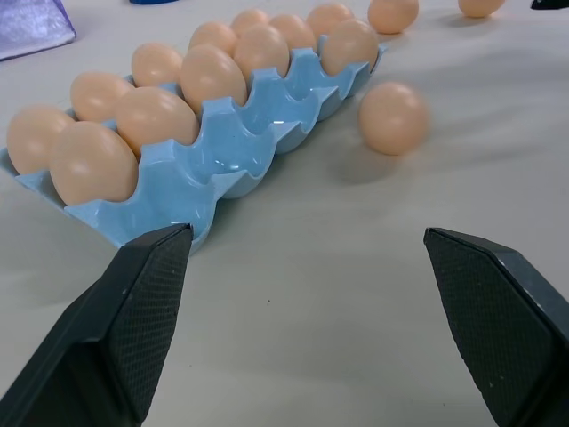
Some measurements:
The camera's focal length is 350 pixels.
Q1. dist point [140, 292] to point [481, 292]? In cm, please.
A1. I'd say 7.1 centimeters.

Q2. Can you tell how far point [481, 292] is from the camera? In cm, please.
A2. I'd say 7.6 centimeters.

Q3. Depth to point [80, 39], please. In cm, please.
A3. 47.4 centimeters.

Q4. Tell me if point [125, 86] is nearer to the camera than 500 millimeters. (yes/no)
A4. Yes

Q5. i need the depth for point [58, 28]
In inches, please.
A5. 17.5 inches, roughly.

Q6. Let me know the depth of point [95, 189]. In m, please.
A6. About 0.166 meters.

